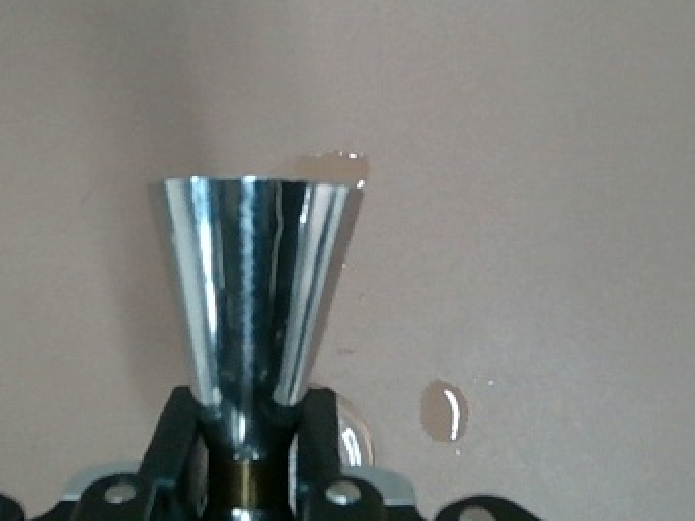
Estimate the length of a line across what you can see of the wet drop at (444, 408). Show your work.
Real span ≈ 2.7 cm
Endpoints: (444, 382), (444, 442)
Span in the image = 442 − 382 = 60 px
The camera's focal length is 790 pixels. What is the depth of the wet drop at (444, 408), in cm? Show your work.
Depth = focal length × real span / span in the image = 790 × 2.7 / 60 = 35.5 cm
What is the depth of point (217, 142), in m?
0.356
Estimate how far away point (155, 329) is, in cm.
35.8
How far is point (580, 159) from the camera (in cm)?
34.7
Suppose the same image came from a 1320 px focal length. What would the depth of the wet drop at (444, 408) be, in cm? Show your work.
Depth = focal length × real span / span in the image = 1320 × 2.7 / 60 = 59.4 cm
